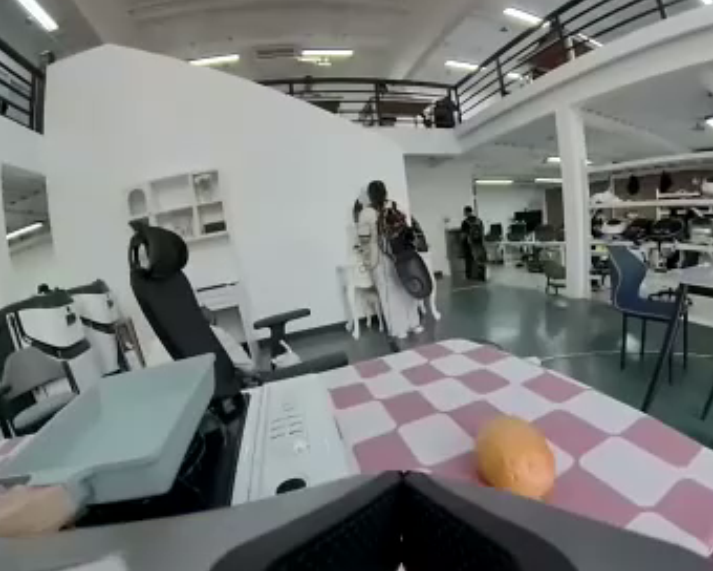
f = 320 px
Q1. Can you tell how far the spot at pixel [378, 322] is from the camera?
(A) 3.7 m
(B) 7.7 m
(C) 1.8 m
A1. (A) 3.7 m

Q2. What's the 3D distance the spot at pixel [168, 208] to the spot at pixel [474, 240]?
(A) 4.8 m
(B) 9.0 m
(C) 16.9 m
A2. (A) 4.8 m

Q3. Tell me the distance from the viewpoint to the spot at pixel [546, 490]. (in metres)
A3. 0.2 m

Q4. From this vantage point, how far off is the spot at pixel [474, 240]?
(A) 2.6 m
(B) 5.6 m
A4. (B) 5.6 m

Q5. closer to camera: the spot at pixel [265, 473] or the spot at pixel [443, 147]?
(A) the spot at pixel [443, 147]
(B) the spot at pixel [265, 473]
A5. (B) the spot at pixel [265, 473]

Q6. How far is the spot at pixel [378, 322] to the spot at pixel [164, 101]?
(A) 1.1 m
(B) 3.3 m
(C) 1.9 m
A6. (B) 3.3 m

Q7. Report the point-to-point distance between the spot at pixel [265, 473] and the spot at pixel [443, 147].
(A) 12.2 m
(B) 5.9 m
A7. (B) 5.9 m

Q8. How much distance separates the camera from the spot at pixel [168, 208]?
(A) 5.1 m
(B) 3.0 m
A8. (B) 3.0 m

